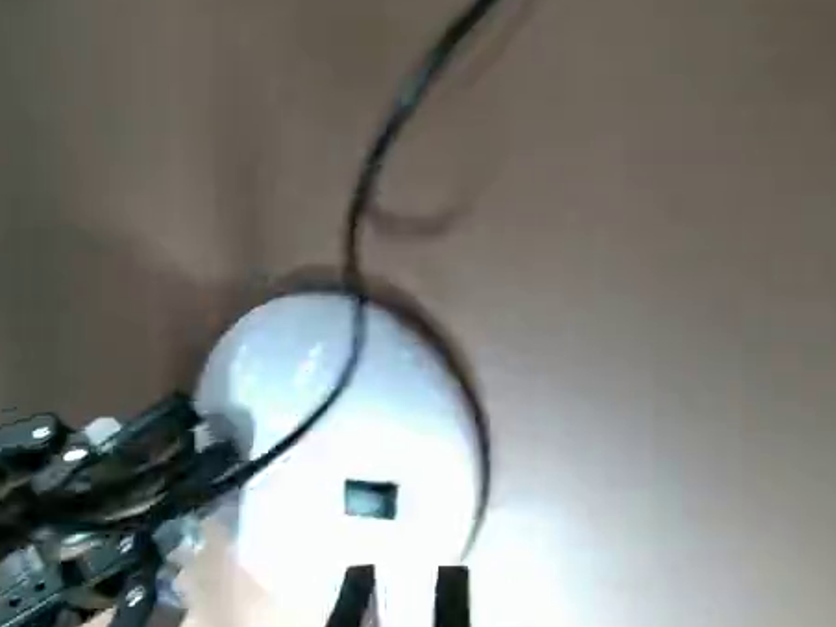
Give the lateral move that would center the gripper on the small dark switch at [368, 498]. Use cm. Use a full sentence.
Lining my fingers up with the small dark switch at [368, 498] takes a sideways move of 2.3 cm left.
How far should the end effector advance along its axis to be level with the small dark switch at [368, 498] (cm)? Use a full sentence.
Looking down the gripper's axis, the fingertips are behind the small dark switch at [368, 498] by 12.8 cm.
